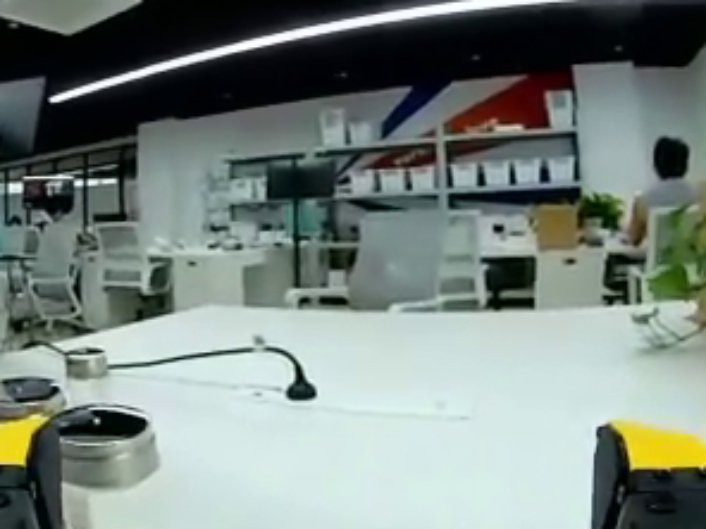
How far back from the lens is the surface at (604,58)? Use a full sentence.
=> The surface at (604,58) has a depth from the camera of 469.0 centimeters.
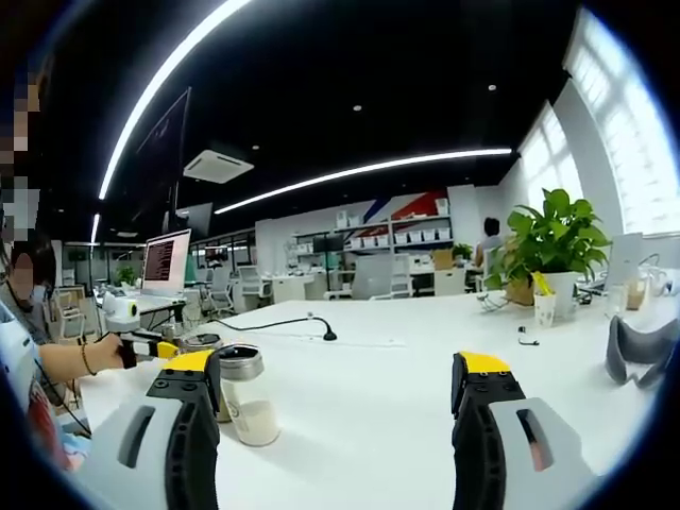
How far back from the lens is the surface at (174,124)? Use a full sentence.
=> The surface at (174,124) has a depth from the camera of 51.7 centimeters.
